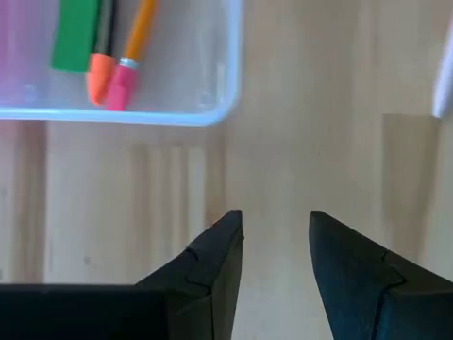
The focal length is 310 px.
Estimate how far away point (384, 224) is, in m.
0.163
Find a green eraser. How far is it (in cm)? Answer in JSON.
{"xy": [67, 57], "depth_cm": 15.6}
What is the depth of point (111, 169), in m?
0.166
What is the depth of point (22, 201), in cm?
16.7
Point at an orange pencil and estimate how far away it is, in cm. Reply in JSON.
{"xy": [124, 81], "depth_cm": 15.5}
